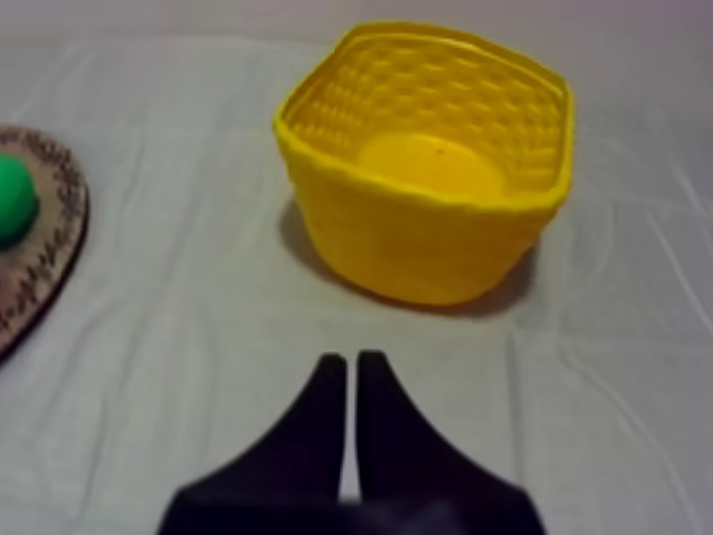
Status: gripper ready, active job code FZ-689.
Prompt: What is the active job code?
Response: FZ-689

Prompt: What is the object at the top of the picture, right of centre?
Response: A yellow basket

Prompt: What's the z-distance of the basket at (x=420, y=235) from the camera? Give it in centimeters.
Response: Its depth is about 30.6 cm.

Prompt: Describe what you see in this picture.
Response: A yellow basket sits on a pale, creased cloth, with part of a round patterned item holding something green at the left edge and dark gripper fingers at the bottom.

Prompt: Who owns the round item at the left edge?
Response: I can't tell from the photo who owns it.

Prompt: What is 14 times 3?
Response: 42

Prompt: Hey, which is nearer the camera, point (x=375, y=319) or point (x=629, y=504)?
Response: Point (x=629, y=504) is closest.

